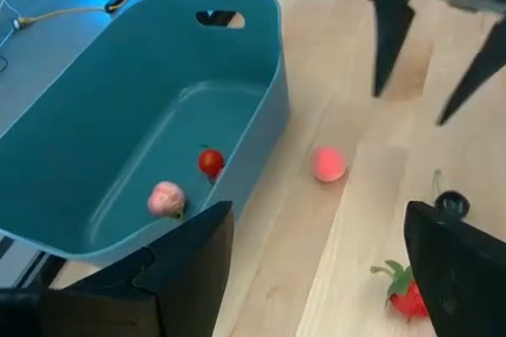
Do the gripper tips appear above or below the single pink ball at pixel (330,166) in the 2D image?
below
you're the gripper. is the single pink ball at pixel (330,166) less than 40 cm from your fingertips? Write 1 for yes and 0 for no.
1
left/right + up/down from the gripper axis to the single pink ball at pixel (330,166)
right by 3.0 cm; down by 7.0 cm
